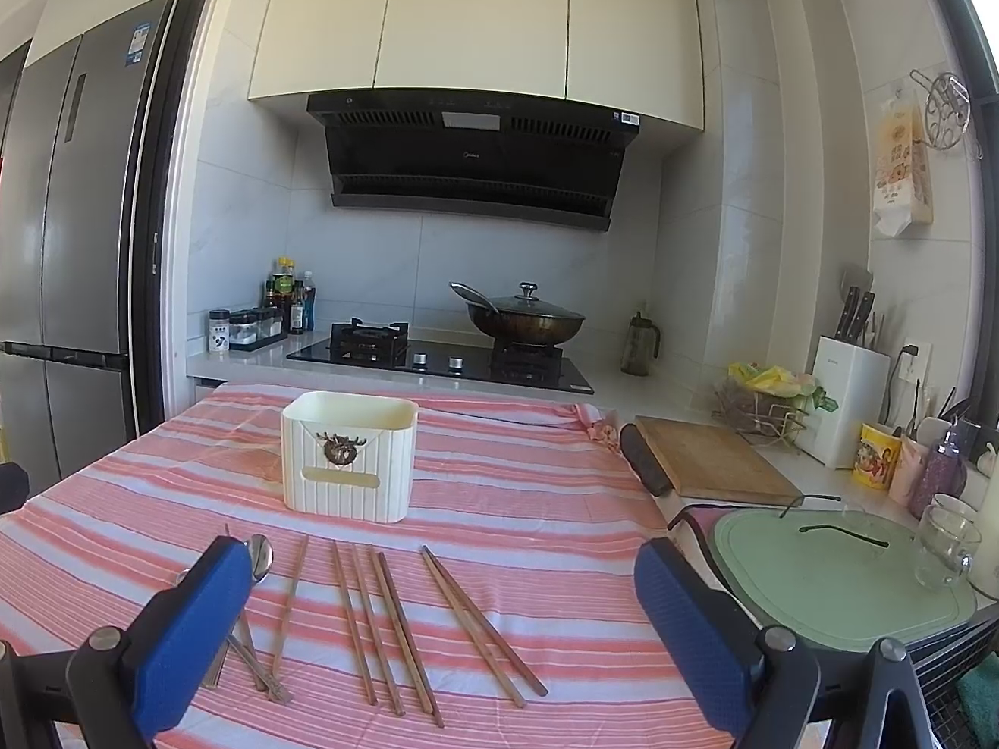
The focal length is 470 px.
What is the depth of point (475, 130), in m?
1.17
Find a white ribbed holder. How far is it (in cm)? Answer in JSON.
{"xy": [345, 446], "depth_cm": 53.3}
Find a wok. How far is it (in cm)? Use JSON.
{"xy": [523, 319], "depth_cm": 111.0}
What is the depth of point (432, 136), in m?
1.20
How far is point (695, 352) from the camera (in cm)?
103.2
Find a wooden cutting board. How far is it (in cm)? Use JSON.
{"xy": [708, 463], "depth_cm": 62.6}
